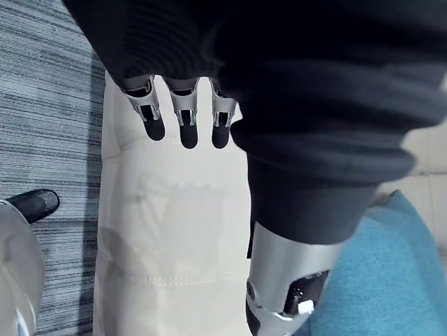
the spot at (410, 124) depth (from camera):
2 in
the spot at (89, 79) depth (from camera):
25 in
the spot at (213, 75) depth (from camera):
3 in
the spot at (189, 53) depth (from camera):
3 in
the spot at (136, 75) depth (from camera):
4 in
